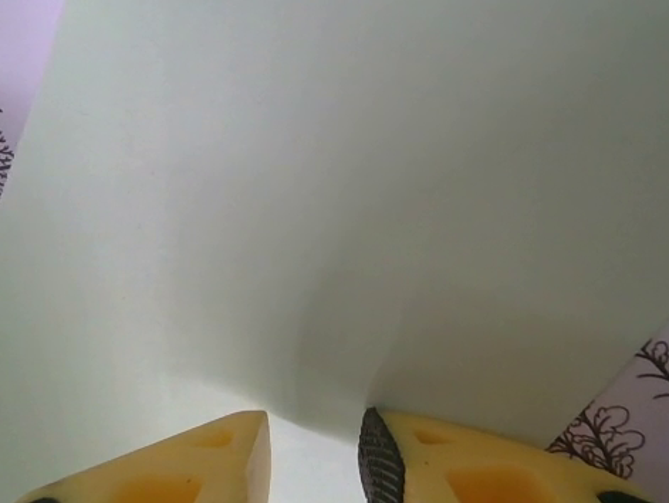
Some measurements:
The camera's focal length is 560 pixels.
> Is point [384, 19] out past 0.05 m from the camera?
yes
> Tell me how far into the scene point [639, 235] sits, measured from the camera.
Its depth is about 0.07 m.
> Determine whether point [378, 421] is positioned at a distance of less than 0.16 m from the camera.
yes
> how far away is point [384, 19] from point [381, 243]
Estimated: 0.03 m.
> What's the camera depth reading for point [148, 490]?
0.07 m from the camera.
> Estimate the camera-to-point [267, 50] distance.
Its depth is about 0.08 m.
